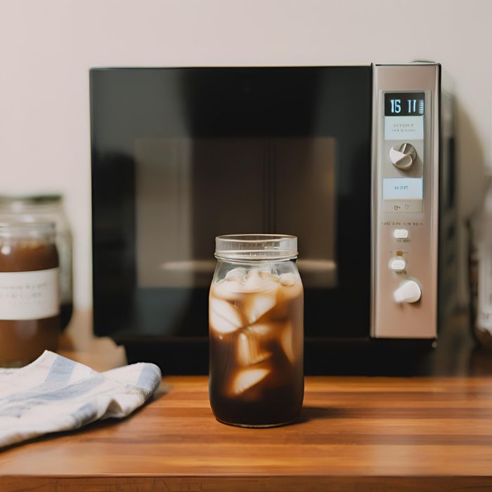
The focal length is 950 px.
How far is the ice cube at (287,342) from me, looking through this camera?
877 mm.
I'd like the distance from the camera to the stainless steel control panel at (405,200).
1015 mm.
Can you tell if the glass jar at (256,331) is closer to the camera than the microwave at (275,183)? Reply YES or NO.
YES.
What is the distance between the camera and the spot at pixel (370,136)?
1021 mm.
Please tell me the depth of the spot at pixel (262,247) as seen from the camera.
901 mm.
